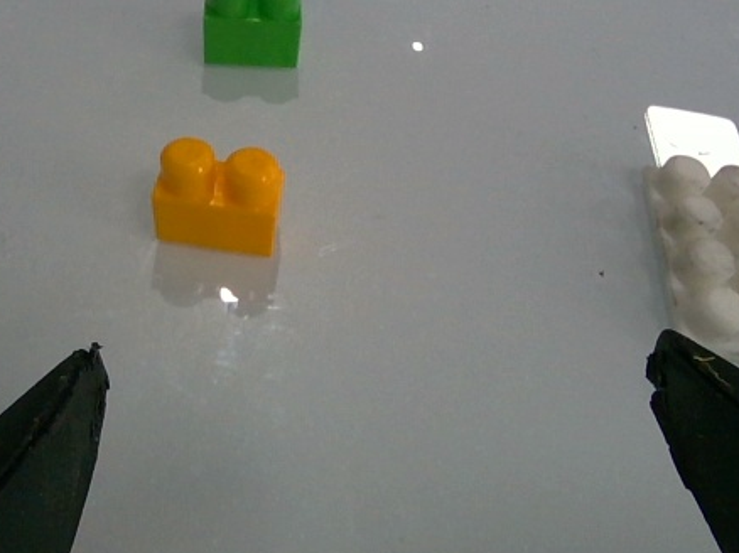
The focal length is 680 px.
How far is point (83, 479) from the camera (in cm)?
9.1
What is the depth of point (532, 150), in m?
0.441
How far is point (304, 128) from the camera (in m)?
0.432
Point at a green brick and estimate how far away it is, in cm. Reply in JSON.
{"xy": [252, 27], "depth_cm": 43.5}
